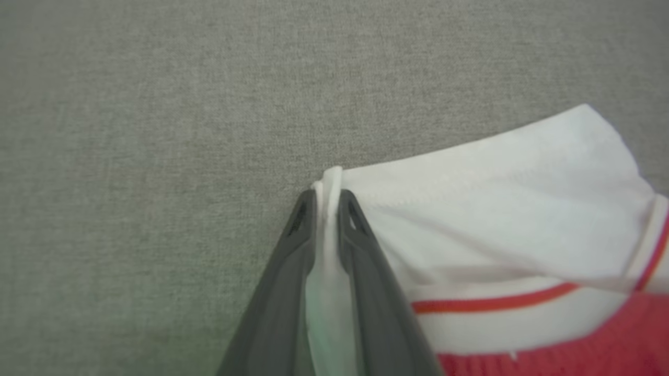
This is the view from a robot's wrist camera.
pixel column 118, row 48 z-depth: 121 mm
pixel column 552, row 130 ↔ pixel column 210, row 22 distance: 162 mm
pixel column 498, row 157 or pixel column 210, row 22 in front: Pixel column 498, row 157
depth reading for pixel column 262, row 55: 117 mm
distance from camera to pixel column 193, row 19: 125 mm
depth to pixel column 255, row 114: 108 mm
pixel column 552, row 130 distance from lens: 103 mm
line length pixel column 193, row 19 to pixel column 255, row 114: 66 mm
